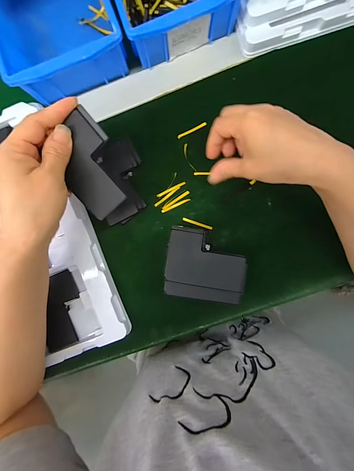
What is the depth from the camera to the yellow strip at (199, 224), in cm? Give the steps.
Opposite edges: (182, 218), (212, 229)
Physical size across the line of sight ~ 4.1 cm
Apparent size = sqrt((212 - 182)**2 + (229 - 218)**2) = 32 px
Focal length ~ 230 px
Distance from the camera = focal length * physical size / apparent size = 230 * 4.1 / 32 = 29.5 cm
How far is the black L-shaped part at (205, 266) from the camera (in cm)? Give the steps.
Opposite edges: (166, 258), (247, 270)
Physical size across the line of sight ~ 9.8 cm
Apparent size = sqrt((247 - 166)**2 + (270 - 258)**2) = 82 px
Distance from the camera = focal length * physical size / apparent size = 230 * 9.8 / 82 = 27.5 cm
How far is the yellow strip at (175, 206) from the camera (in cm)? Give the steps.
Opposite edges: (161, 211), (190, 199)
Physical size across the line of sight ~ 4.1 cm
Apparent size = sqrt((190 - 161)**2 + (211 - 199)**2) = 31 px
Distance from the camera = focal length * physical size / apparent size = 230 * 4.1 / 31 = 30.4 cm
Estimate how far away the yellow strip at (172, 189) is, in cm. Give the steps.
Opposite edges: (157, 197), (185, 183)
Physical size across the line of sight ~ 4.0 cm
Apparent size = sqrt((185 - 157)**2 + (197 - 183)**2) = 31 px
Distance from the camera = focal length * physical size / apparent size = 230 * 4.0 / 31 = 29.7 cm
